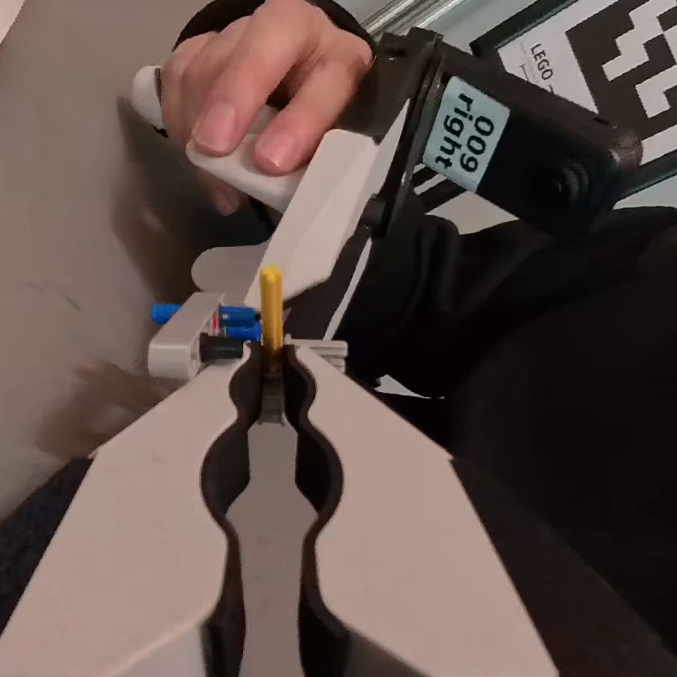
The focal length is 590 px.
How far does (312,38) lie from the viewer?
21.8 cm

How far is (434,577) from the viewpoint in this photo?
75mm

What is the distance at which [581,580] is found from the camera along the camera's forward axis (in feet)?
0.252

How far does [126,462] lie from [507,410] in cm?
30.8

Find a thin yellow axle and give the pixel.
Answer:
(271, 310)

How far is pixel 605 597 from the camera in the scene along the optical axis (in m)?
0.075

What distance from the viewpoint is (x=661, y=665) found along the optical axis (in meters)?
0.066

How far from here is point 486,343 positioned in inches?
17.63

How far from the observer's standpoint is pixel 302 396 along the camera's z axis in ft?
0.385

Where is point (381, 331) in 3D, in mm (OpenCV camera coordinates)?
(29, 0, 460)

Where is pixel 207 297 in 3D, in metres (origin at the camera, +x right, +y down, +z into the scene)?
(-0.033, -0.009, 0.143)

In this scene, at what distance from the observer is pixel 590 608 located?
0.073 metres

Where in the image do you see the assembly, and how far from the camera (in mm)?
[194,340], 119 mm
